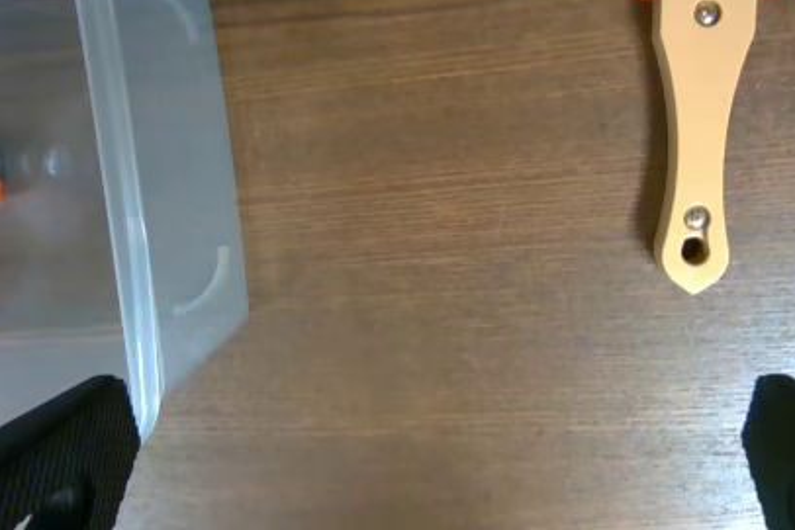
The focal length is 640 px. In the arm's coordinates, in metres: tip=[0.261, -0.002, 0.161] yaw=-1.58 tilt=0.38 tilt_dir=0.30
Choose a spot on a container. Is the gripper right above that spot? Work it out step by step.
Container: at (12, 32)
Where the gripper would land: (482, 231)
Offset right in the picture ≈ -0.215 m
Offset up in the picture ≈ 0.086 m
Picture right, in the arm's axes = (cos(yaw), sin(yaw)) = (cos(-1.58), sin(-1.58)) = (-0.009, -1.000)
Picture up, in the arm's axes = (-sin(yaw), cos(yaw)) = (1.000, -0.009)
Move = offset right × picture right + offset up × picture up = -0.215 × (-0.009, -1.000) + 0.086 × (1.000, -0.009) = (0.088, 0.214) m
Target = tip + move = (0.261, -0.002) + (0.088, 0.214) = (0.349, 0.212) m
Distance to move = √(0.088² + 0.214²) = 0.231 m
Lined up (within 0.02 m)? 0.231 ≥ 0.02, so no
